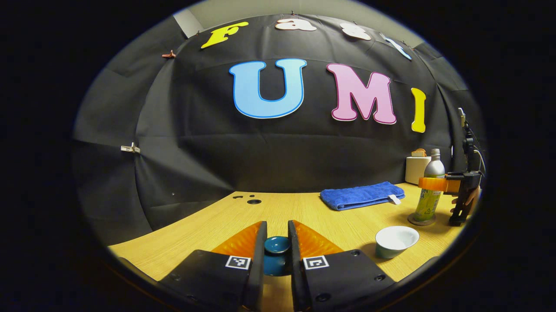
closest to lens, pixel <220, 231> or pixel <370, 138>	pixel <220, 231>
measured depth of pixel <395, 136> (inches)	19.7
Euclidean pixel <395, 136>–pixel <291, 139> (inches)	21.1
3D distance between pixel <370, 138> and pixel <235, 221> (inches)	25.4
